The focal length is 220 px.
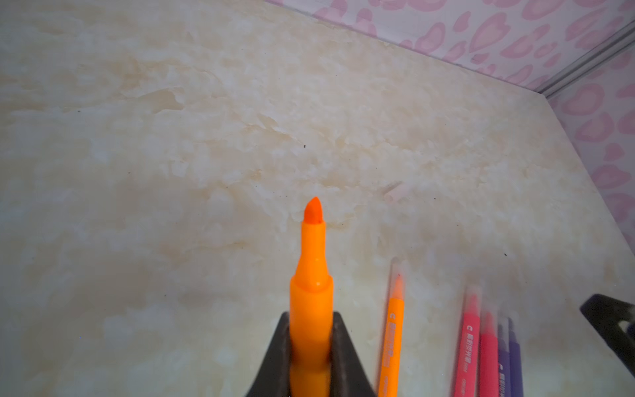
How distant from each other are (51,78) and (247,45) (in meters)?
0.212

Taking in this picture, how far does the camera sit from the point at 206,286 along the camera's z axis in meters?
0.193

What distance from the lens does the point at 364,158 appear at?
0.305 meters

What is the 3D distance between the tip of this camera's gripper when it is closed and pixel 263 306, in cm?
12.1

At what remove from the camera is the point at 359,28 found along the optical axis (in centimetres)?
43.9

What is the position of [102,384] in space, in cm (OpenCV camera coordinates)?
(-14.2, 12.0, 15.3)

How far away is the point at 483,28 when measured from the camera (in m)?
0.465

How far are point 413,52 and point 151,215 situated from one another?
52.0 centimetres

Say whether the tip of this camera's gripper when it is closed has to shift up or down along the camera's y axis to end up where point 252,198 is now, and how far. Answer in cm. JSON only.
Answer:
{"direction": "up", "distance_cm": 5.1}

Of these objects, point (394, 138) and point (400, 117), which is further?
point (400, 117)

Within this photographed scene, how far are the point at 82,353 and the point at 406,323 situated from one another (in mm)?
278

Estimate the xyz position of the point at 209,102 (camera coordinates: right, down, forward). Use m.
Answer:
(-0.116, -0.104, 0.260)

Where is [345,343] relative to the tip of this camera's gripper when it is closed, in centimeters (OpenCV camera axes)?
(1.2, -0.8, -2.4)

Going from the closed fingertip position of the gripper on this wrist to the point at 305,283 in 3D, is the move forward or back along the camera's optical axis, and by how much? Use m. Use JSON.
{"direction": "back", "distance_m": 0.023}

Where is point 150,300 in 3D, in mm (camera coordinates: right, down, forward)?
(-126, 76, 178)

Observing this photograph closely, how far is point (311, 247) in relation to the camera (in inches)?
2.79

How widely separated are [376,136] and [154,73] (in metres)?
0.289

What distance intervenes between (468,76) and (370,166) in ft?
1.280

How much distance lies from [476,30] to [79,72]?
0.665m

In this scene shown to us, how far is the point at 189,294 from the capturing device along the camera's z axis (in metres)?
0.187

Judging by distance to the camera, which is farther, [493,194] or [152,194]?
[493,194]

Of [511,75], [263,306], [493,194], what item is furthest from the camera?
[511,75]

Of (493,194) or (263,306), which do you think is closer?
(263,306)

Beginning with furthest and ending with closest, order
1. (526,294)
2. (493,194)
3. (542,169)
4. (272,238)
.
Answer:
1. (542,169)
2. (493,194)
3. (526,294)
4. (272,238)

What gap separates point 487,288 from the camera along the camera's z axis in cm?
29.2

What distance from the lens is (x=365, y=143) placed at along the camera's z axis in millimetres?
317

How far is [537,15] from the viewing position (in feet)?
1.480
